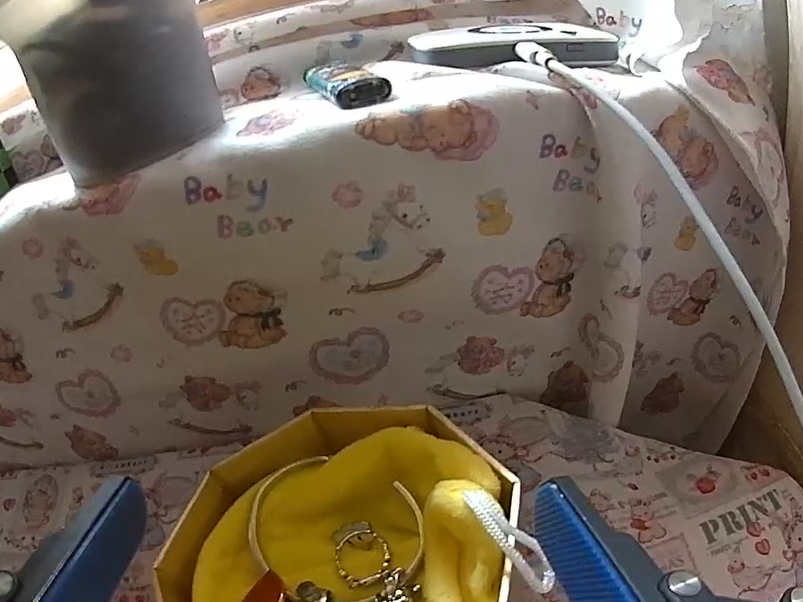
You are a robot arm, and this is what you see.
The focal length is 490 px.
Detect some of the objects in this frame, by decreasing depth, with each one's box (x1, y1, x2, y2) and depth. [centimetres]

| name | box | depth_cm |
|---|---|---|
| white electronic device | [407, 22, 619, 68] | 17.5 |
| teal lighter | [303, 62, 392, 110] | 16.6 |
| white cable | [463, 488, 556, 594] | 12.4 |

